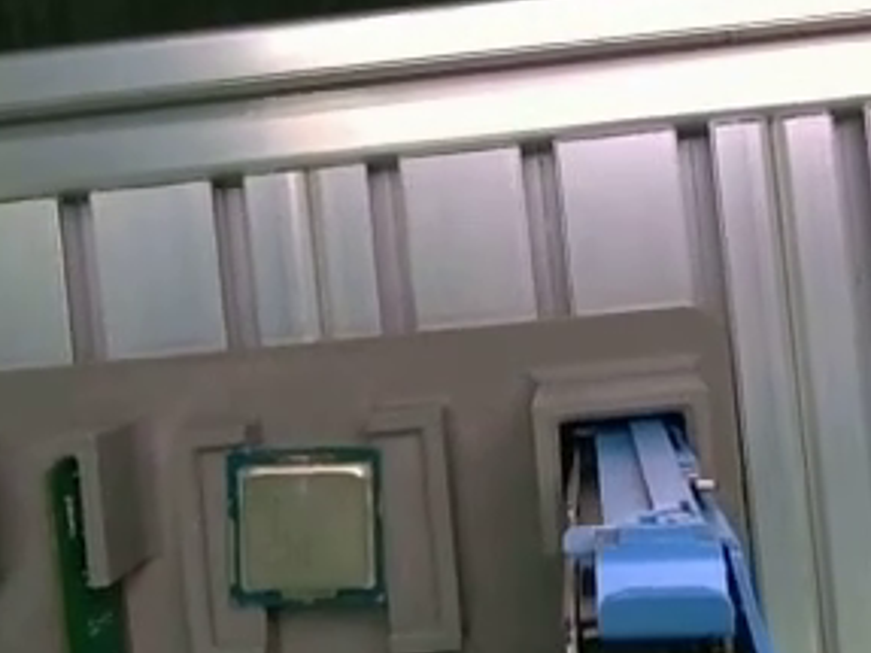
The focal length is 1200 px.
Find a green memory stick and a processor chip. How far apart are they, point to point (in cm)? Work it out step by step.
Green memory stick: pixel (98, 648), depth ≈ 27.9 cm
Processor chip: pixel (305, 523), depth ≈ 28.3 cm
Gap in the image plane ≈ 5.6 cm
Depth gap = 28.3 − 27.9 = 0.4 cm
Total distance = √(gap in the image plane² + depth gap²) = √(5.6² + 0.4²) = 5.6 cm
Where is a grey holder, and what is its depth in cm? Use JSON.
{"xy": [1, 435], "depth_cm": 29.3}
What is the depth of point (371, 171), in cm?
30.5
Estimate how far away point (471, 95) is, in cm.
30.5
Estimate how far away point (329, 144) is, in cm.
30.4
